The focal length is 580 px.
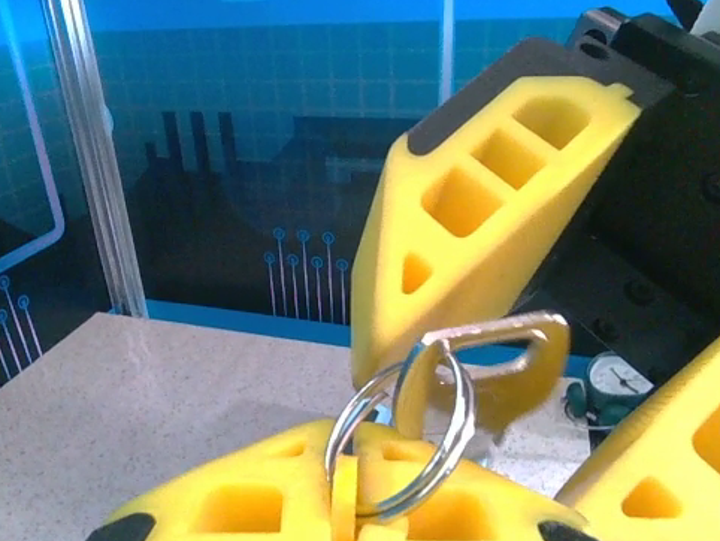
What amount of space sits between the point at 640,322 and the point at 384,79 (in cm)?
59.2

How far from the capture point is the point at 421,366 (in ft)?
0.26

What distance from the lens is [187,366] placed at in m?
0.76

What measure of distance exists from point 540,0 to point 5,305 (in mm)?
729

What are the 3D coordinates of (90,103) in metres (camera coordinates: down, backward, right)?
(-0.230, -0.776, -0.373)

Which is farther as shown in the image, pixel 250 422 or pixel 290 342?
pixel 290 342

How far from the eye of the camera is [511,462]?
0.60 meters

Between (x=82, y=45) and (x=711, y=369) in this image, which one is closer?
(x=711, y=369)

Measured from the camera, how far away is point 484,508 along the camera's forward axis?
0.07m

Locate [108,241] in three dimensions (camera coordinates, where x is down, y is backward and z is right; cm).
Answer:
(-4.4, -86.8, -38.4)

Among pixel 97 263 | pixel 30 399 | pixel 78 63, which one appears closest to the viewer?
pixel 30 399

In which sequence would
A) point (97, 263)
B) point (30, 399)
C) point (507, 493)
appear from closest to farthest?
point (507, 493), point (30, 399), point (97, 263)

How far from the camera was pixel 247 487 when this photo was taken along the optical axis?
71mm

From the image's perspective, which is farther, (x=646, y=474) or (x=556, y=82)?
(x=556, y=82)

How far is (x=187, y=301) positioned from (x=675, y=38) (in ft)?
2.90

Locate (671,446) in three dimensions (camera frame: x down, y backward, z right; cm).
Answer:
(2.2, -7.4, 3.9)

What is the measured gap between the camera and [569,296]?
0.15 meters

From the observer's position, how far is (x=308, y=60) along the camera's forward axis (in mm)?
692

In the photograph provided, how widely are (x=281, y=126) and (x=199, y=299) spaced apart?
32.8cm

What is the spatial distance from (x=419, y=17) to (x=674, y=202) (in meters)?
0.58

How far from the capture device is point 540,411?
0.66 meters

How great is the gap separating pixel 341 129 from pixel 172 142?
0.25 meters

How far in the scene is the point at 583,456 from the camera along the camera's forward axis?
0.60 meters
